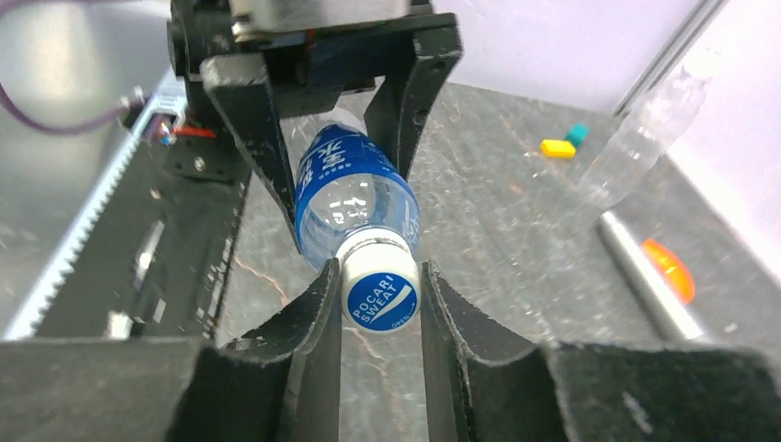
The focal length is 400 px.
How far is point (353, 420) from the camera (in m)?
0.290
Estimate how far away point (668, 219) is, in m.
0.575
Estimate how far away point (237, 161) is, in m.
0.429
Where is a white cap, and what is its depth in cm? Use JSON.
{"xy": [380, 275], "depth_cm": 13.1}
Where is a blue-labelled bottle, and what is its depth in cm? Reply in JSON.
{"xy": [356, 204], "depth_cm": 16.9}
